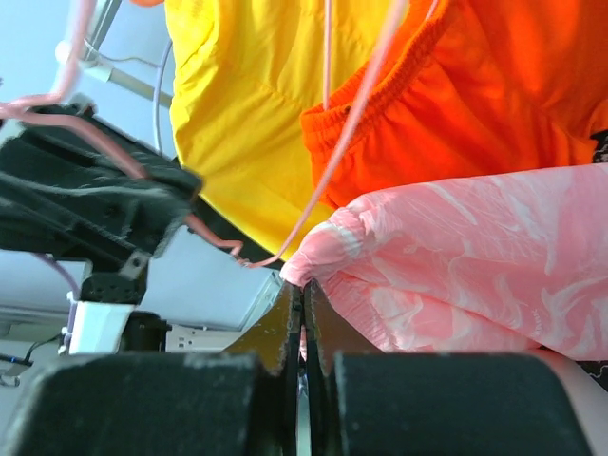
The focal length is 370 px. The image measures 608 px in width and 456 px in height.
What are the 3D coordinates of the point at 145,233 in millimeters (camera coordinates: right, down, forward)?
(-94, 1, 216)

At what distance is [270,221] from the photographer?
1.631 feet

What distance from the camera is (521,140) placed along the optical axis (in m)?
0.41

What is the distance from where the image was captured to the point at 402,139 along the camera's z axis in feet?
1.14

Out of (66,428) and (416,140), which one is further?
(416,140)

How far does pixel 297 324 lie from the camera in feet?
0.31

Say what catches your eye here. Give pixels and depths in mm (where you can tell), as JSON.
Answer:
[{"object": "pink shorts", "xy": [456, 266]}, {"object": "orange garment", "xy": [494, 85], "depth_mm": 358}]

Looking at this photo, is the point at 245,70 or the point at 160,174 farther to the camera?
the point at 245,70

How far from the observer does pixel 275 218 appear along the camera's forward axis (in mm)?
497

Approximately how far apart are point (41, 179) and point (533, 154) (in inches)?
18.24

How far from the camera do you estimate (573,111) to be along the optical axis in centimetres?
44.0

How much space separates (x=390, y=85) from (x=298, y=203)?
0.23 m

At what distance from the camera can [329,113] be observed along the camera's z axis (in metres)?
0.30

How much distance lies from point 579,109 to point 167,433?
570 mm

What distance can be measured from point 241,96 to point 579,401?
489 millimetres

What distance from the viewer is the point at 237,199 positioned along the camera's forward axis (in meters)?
0.48

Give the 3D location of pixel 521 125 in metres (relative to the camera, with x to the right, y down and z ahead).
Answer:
(0.228, -0.114, 0.395)

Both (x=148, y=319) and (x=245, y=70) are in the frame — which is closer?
(x=245, y=70)
